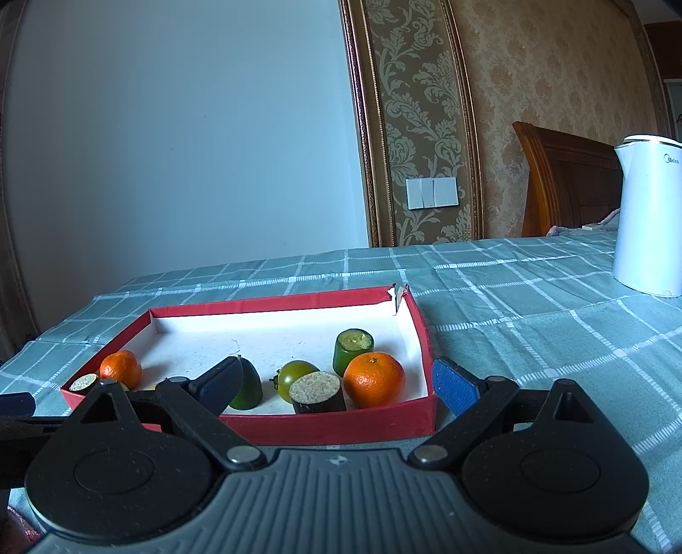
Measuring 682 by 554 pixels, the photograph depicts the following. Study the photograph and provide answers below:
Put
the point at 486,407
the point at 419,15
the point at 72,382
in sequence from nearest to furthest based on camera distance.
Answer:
the point at 486,407
the point at 72,382
the point at 419,15

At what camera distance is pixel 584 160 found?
0.985 meters

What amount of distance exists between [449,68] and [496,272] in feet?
2.499

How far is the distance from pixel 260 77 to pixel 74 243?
0.780 meters

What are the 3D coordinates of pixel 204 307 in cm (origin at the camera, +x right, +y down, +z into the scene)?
(-16.2, 2.8, 36.3)

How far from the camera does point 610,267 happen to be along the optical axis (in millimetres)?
406

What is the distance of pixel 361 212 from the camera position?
90.3cm

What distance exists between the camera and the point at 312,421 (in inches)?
6.89

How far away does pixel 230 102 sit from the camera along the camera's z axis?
76.7cm

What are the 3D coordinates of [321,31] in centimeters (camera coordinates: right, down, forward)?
(-4.8, -75.6, 73.2)

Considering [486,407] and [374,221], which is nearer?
[486,407]

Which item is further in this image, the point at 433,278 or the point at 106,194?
the point at 106,194

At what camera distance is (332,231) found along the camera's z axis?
93.1 centimetres

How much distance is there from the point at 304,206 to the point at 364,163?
212mm

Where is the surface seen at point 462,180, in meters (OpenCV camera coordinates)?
(0.392, -0.328, 0.909)

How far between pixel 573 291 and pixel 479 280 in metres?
0.145

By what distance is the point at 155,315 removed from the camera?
365 millimetres

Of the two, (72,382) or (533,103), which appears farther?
(533,103)

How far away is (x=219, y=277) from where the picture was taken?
0.607 meters

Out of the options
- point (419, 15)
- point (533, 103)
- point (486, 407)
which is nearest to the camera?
point (486, 407)

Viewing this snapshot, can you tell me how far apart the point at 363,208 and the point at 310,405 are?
76.8cm

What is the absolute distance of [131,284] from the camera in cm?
65.6

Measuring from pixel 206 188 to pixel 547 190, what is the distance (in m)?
1.108
